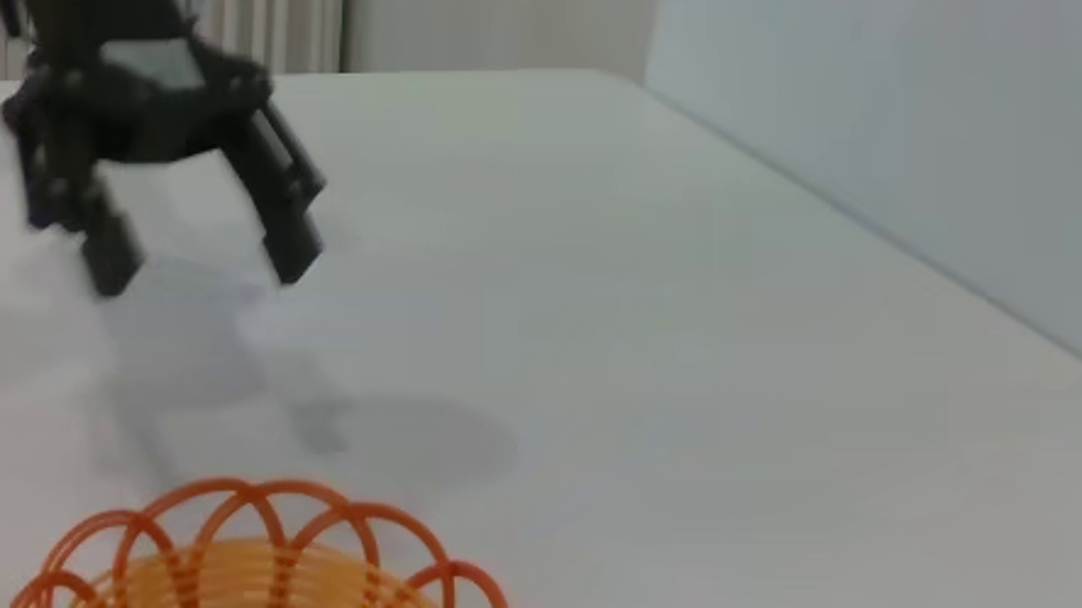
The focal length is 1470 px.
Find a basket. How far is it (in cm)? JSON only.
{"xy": [240, 501], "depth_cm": 41.3}
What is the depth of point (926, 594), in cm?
46.5
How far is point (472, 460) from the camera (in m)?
0.52
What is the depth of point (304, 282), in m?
0.65
